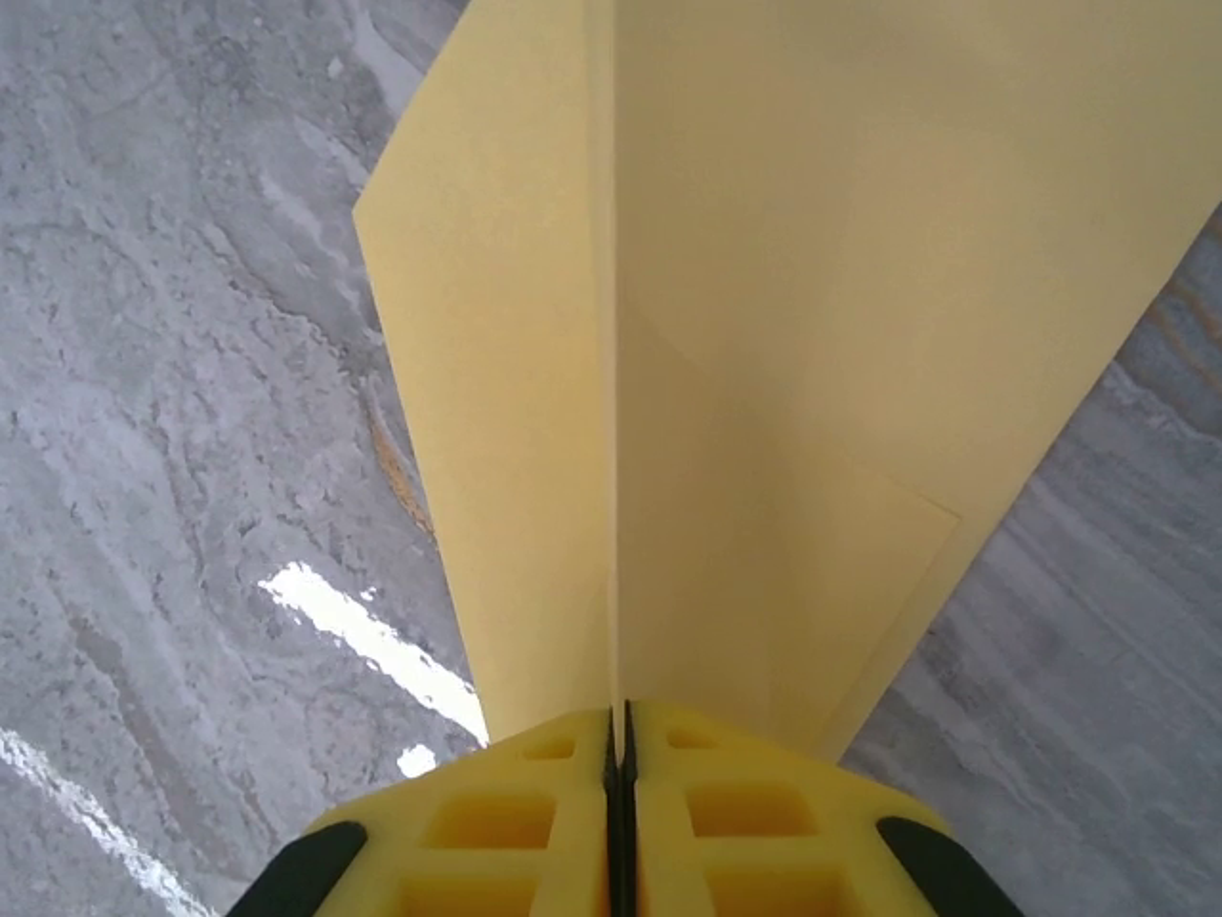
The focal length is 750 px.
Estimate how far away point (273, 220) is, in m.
0.109
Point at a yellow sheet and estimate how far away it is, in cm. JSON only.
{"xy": [860, 237], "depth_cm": 9.1}
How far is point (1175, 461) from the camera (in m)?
0.087
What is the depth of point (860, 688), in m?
0.093
